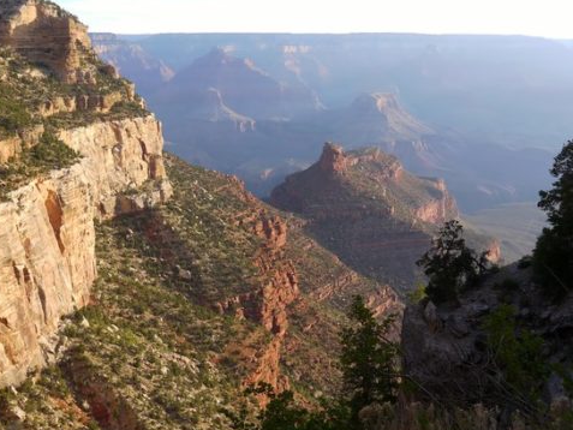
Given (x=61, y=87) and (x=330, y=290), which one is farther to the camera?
(x=330, y=290)

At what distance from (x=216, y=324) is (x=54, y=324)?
1274 centimetres

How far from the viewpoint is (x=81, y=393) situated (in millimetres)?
24103

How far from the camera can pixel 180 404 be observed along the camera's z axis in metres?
26.7

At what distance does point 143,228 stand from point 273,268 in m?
11.2

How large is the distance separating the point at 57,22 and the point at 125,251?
19.5m

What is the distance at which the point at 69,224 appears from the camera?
94.5ft

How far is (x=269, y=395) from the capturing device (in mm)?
14626

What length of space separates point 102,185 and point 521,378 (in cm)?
3649

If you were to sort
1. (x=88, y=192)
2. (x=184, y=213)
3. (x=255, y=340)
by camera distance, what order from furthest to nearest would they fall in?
(x=184, y=213)
(x=255, y=340)
(x=88, y=192)

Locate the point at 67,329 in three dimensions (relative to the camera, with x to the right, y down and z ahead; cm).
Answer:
(-981, 512, 2654)

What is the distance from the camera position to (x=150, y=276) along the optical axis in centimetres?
3833

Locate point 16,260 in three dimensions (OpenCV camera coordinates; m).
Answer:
(-10.39, 1.71, 22.65)

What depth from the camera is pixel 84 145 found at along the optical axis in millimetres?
38527

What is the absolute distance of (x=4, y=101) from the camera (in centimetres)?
3187

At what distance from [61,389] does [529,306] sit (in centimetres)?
1819

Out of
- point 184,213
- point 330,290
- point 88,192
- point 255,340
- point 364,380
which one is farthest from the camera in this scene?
point 330,290

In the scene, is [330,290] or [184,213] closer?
[184,213]

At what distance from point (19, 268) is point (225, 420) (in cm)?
1180

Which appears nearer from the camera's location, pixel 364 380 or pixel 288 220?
pixel 364 380

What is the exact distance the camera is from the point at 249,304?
41907 mm

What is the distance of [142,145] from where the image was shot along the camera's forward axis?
46755 millimetres

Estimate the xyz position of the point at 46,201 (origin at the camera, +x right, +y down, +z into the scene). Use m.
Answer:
(-11.31, -0.68, 27.47)
